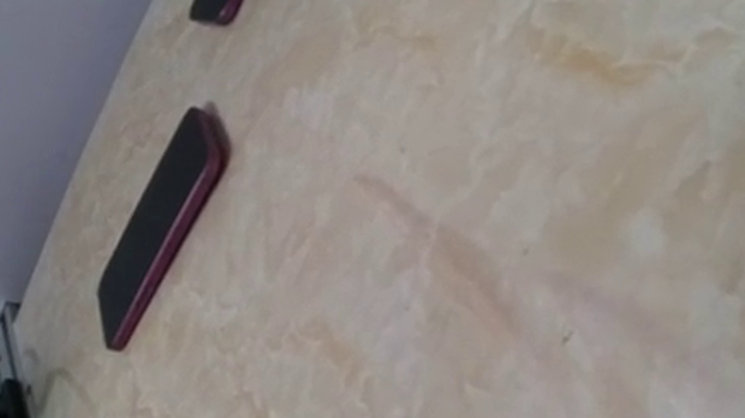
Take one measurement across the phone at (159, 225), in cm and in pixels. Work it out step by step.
Actual size ≈ 15.2 cm
Edge pixels: (103, 333), (218, 116)
Apparent size = √((218 − 103)² + (333 − 116)²) = 246 px
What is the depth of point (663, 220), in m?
0.24
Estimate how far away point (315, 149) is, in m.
0.40
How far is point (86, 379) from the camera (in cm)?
55.6
